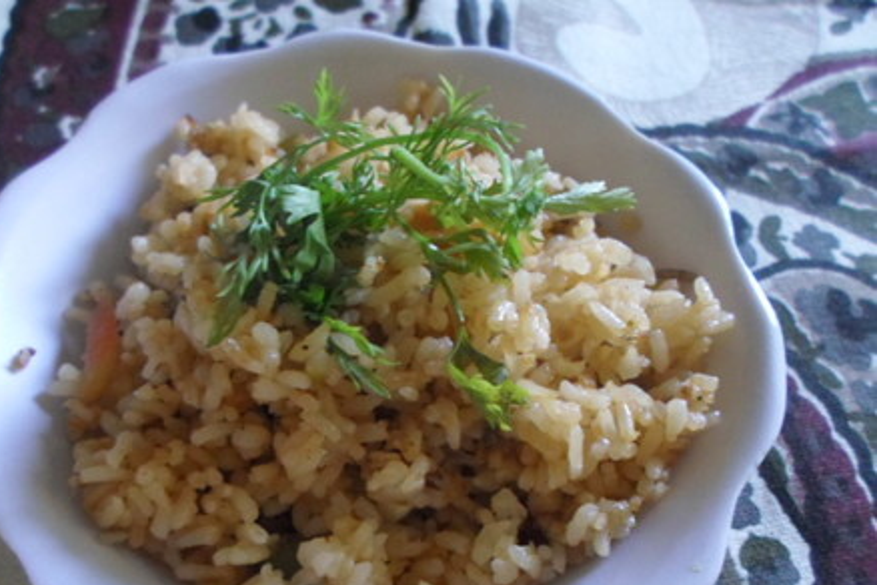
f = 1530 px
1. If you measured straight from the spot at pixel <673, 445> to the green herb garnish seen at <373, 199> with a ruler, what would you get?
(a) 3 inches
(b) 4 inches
(a) 3 inches
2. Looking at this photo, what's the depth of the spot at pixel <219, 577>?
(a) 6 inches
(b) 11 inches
(b) 11 inches
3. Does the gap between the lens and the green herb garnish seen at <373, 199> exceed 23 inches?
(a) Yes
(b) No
(b) No
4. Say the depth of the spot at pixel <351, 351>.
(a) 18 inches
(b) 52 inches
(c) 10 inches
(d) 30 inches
(c) 10 inches
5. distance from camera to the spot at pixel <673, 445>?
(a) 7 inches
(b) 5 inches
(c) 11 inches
(c) 11 inches
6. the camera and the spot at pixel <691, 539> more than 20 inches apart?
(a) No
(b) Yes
(a) No
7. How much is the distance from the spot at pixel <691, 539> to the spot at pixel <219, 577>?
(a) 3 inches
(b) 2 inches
(a) 3 inches
